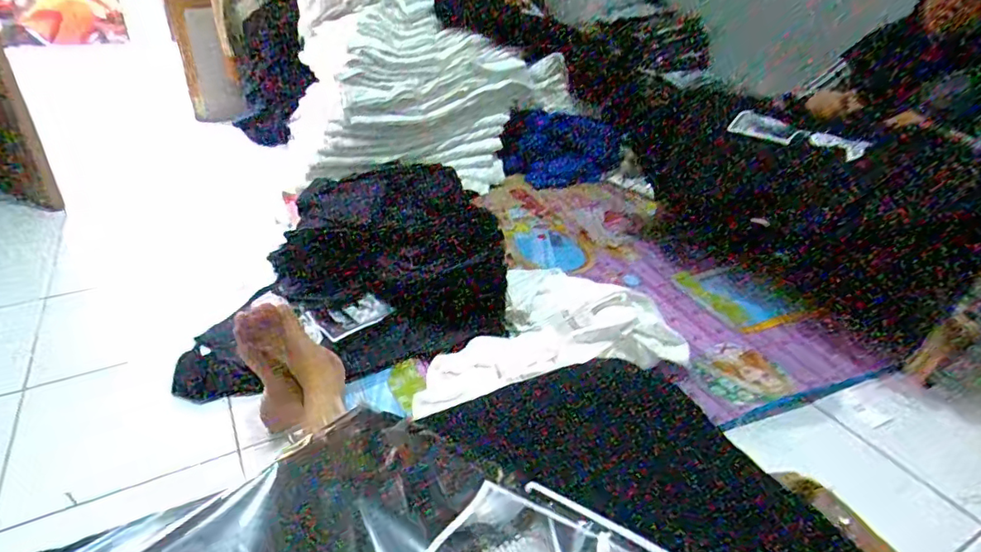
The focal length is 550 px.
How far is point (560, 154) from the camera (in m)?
1.740
